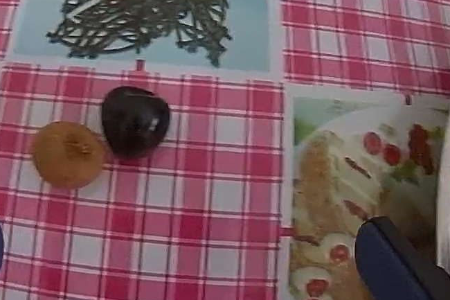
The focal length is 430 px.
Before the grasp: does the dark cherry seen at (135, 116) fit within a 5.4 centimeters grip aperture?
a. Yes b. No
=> a
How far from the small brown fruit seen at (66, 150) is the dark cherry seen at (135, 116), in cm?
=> 2.7 centimeters
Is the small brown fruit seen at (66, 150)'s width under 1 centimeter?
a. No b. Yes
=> a
